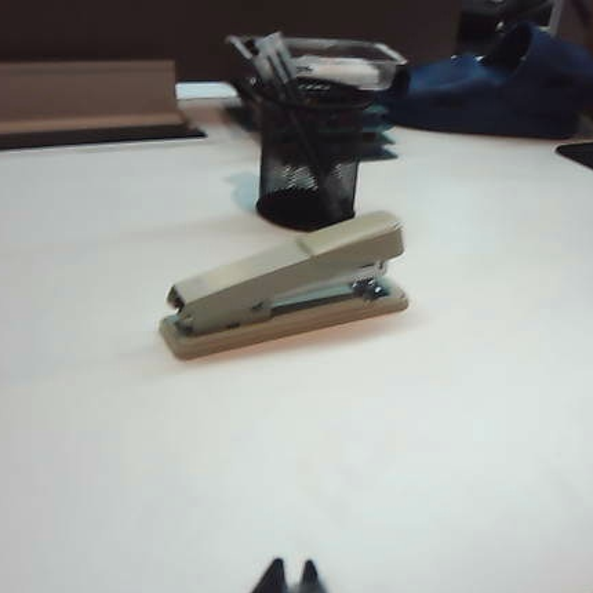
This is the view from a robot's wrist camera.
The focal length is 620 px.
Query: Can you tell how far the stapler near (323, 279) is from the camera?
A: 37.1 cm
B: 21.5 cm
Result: A
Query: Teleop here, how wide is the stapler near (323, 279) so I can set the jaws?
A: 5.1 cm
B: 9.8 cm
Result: A
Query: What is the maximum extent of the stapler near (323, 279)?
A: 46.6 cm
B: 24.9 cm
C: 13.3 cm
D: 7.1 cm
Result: C
